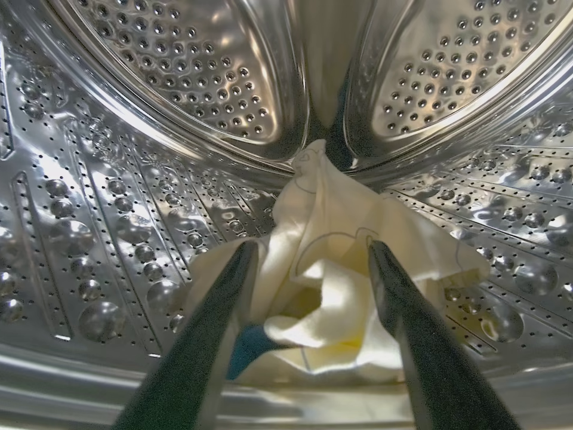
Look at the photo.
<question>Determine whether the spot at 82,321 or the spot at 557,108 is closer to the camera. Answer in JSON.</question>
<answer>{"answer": "spot at 82,321"}</answer>
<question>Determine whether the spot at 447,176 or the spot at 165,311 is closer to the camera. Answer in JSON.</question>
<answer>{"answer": "spot at 165,311"}</answer>
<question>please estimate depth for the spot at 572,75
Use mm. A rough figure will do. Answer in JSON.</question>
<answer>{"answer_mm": 178}</answer>
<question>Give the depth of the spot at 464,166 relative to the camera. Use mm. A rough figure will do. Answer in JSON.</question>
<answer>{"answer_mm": 230}</answer>
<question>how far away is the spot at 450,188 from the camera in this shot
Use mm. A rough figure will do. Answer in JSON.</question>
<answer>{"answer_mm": 230}</answer>
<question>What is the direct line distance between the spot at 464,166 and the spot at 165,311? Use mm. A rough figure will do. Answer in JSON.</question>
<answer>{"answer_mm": 245}</answer>
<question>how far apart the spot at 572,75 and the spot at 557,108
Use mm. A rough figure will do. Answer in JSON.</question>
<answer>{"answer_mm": 25}</answer>
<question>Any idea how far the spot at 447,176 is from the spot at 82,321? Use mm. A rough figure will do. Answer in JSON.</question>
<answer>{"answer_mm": 268}</answer>
